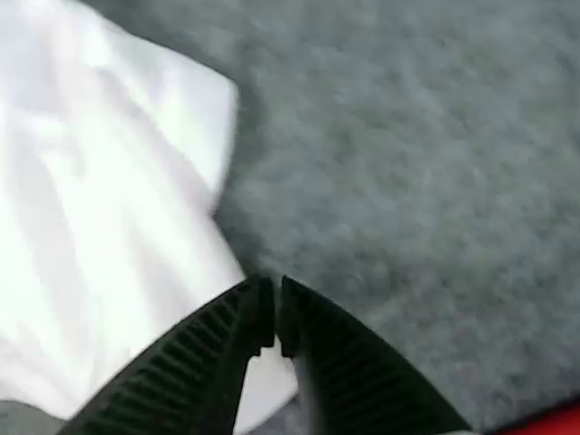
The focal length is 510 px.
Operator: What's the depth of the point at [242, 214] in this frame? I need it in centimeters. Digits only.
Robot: 14.0
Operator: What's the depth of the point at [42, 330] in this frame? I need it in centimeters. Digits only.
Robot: 16.0
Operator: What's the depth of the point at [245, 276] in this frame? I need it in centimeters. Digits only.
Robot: 14.9
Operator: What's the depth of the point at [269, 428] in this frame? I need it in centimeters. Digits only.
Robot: 17.7
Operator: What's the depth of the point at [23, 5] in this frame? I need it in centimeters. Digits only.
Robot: 11.9
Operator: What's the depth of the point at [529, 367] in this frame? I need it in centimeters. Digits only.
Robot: 15.8
